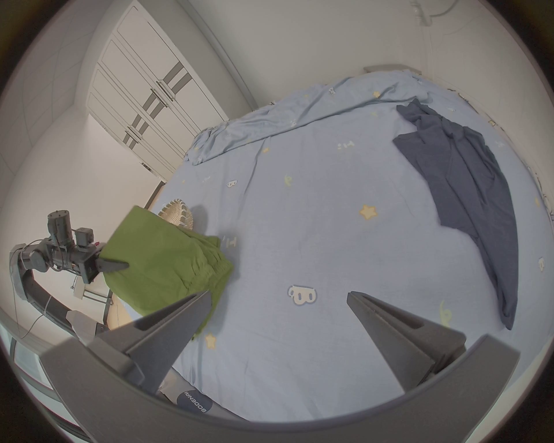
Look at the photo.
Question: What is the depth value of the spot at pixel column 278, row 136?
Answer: 587 mm from the camera.

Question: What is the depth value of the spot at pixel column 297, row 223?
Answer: 326 mm from the camera.

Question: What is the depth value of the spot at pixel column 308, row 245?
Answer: 289 mm from the camera.

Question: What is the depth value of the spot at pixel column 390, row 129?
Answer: 346 mm from the camera.

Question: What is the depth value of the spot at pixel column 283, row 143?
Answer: 532 mm from the camera.

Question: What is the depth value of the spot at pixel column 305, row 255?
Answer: 280 mm from the camera.

